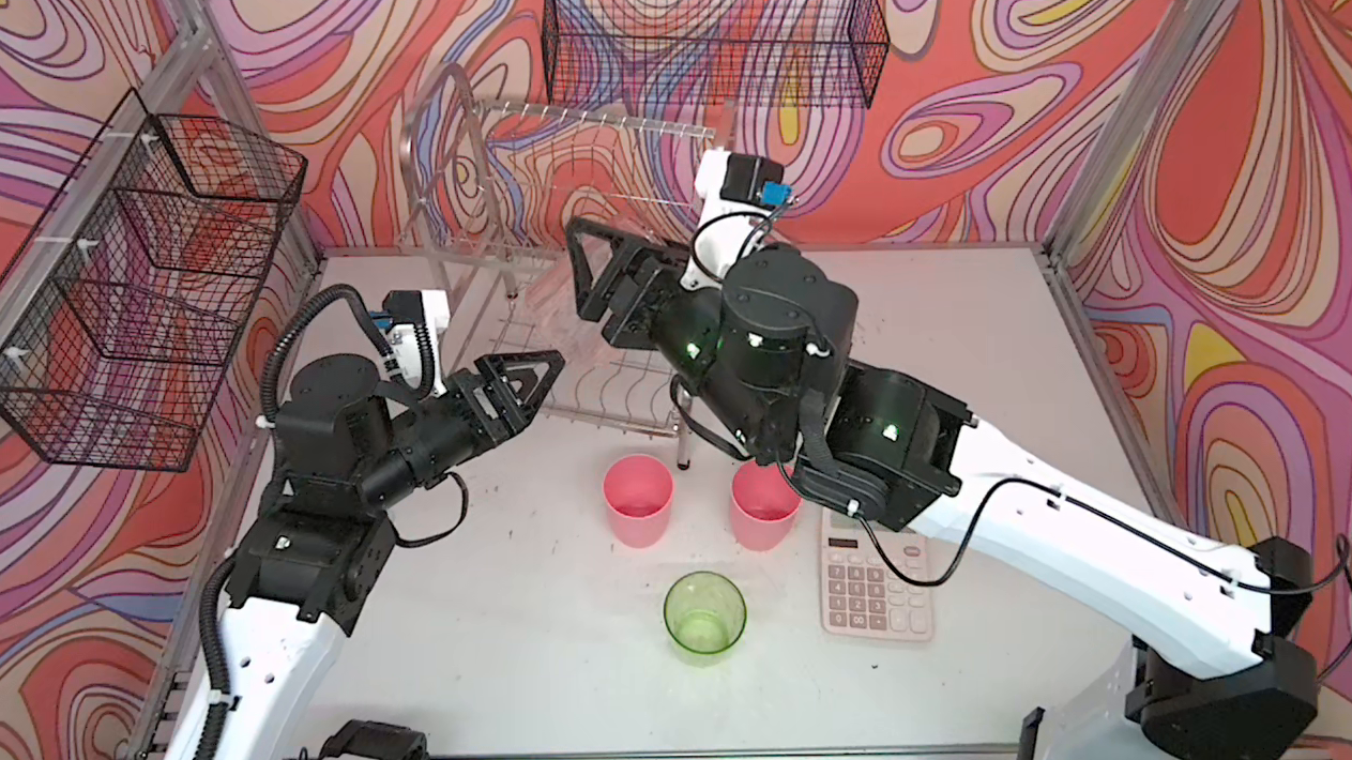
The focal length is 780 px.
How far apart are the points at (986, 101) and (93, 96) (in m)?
1.07
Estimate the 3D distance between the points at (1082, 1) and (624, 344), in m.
0.85
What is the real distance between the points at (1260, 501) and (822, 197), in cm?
66.8
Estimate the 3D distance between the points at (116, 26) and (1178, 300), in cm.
128.9
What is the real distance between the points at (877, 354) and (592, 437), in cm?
44.7
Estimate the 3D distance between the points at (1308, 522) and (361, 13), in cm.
120.3
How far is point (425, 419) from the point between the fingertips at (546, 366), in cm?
12.7
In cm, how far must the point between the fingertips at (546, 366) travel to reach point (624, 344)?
19.4
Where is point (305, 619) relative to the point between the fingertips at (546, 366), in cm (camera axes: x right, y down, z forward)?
-11.6, 14.1, -21.6
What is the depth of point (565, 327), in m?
1.07
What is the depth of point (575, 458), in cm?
97.4
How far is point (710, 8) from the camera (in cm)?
99.1
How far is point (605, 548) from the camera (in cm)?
92.0
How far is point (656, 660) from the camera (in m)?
0.84
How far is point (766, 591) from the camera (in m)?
0.90
